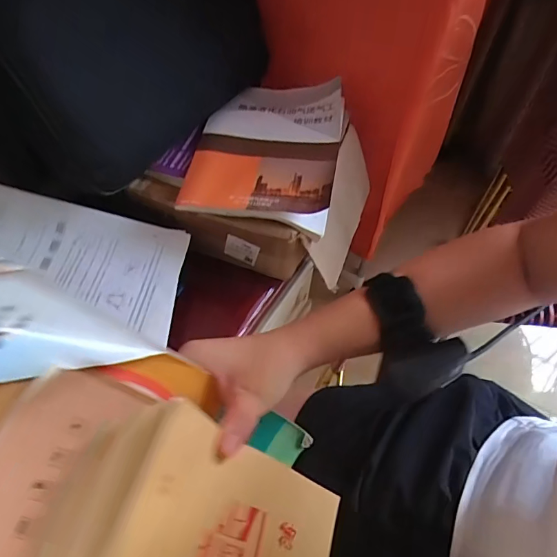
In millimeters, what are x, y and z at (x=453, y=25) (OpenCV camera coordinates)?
(264, -380, 649)

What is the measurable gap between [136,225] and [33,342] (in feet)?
1.404

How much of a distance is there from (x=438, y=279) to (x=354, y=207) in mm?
597

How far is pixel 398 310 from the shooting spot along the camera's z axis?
0.319m

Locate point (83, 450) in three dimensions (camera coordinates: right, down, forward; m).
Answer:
(-0.101, 0.089, 0.224)

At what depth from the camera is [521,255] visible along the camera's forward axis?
1.044 ft

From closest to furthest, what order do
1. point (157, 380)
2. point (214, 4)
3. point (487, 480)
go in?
point (157, 380)
point (487, 480)
point (214, 4)

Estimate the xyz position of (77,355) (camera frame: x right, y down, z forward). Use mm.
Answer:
(-101, 38, 216)

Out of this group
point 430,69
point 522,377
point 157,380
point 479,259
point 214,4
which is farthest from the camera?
point 430,69

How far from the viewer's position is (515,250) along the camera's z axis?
0.320 meters

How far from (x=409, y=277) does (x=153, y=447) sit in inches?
8.66

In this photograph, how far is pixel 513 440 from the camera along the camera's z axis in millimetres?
387

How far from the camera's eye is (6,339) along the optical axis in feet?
0.634

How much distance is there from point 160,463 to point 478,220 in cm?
87.2

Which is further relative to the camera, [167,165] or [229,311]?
[229,311]

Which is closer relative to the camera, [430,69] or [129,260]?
[129,260]

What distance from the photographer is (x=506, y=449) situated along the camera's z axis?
1.253 ft

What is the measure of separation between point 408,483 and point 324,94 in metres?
0.583

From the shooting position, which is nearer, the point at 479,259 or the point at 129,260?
the point at 479,259

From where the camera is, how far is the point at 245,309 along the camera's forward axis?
823 millimetres

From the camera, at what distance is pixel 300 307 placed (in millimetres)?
956

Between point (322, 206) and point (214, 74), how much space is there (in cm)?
33.3

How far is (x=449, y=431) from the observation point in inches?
14.93
